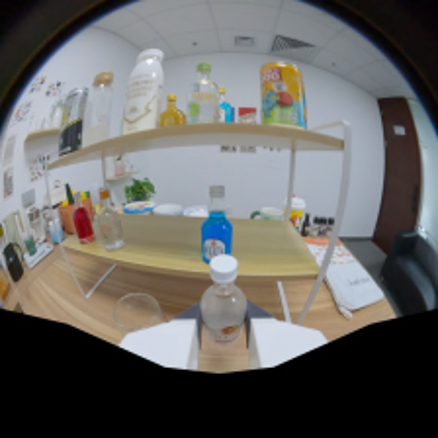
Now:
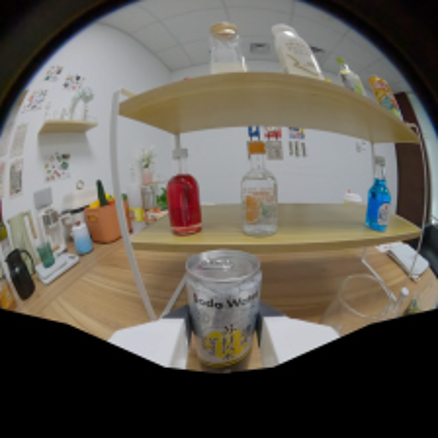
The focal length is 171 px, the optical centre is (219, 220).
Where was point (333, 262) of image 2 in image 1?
hidden
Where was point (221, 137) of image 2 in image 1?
hidden
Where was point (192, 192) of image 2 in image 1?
[82, 220]
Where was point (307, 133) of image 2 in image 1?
hidden
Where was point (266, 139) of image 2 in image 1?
hidden
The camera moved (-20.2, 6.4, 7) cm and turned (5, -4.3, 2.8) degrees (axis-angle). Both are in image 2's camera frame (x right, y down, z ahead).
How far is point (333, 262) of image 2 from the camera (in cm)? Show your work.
Match in image 1: hidden, so can't triangulate
Estimated depth ≈ 36.4 cm
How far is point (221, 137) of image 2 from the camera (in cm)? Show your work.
Match in image 1: hidden, so can't triangulate
Estimated depth ≈ 182.3 cm
